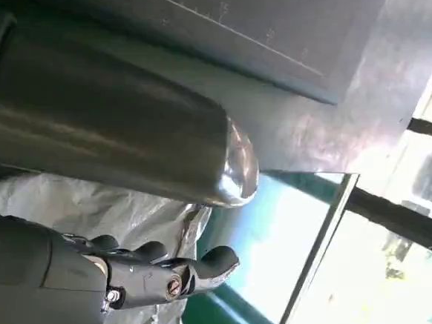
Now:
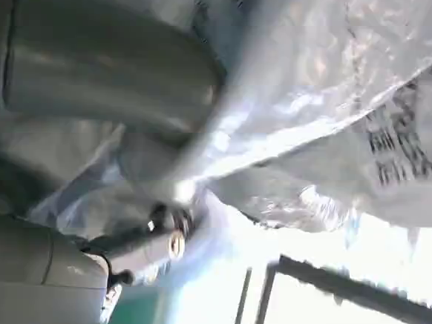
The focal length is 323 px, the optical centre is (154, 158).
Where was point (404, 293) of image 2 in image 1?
out of view
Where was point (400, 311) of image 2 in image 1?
out of view
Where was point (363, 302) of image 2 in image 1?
out of view
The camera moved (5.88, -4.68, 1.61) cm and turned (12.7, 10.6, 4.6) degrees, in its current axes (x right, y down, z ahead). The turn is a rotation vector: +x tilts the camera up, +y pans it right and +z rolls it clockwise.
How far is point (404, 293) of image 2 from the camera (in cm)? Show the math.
Same point in image 1: out of view, so can't triangulate
Depth by eye ≈ 158.8 cm
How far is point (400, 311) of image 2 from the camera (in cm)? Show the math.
Same point in image 1: out of view, so can't triangulate
Depth by eye ≈ 157.7 cm
